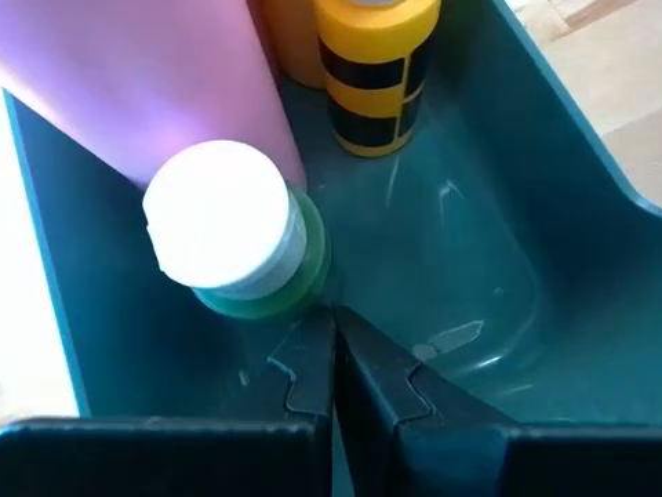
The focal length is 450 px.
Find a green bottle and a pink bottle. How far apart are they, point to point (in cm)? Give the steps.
Green bottle: at (242, 249), depth ≈ 7.5 cm
Pink bottle: at (117, 83), depth ≈ 7.4 cm
Gap in the image plane ≈ 3.4 cm
Depth gap = 7.5 − 7.4 = 0.1 cm
Total distance = √(gap in the image plane² + depth gap²) = √(3.4² + 0.1²) = 3.4 cm
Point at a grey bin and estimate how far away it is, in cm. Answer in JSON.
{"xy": [559, 207], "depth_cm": 13.7}
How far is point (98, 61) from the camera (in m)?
0.068
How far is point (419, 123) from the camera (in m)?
0.180
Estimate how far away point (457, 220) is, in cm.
16.8
